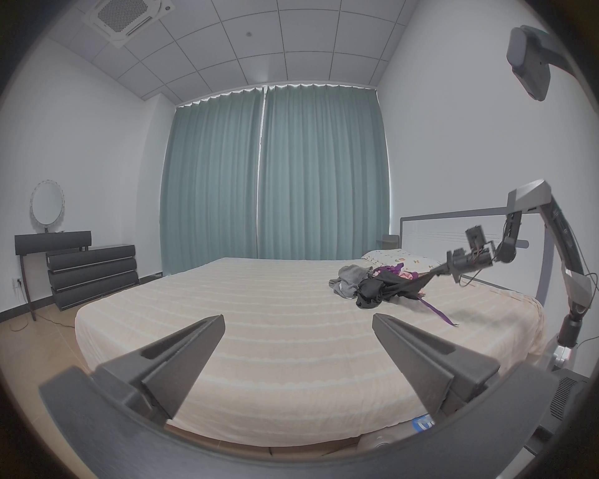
1. what is distance between the surface at (251, 267) and the surface at (311, 385)
4 feet
2. Tell me the distance from the camera to the surface at (408, 189).
a: 5 feet b: 3 feet c: 9 feet d: 15 feet
a
3. Distance, the surface at (262, 281) to the surface at (334, 128)?
a: 7 feet b: 11 feet c: 3 feet d: 4 feet
a
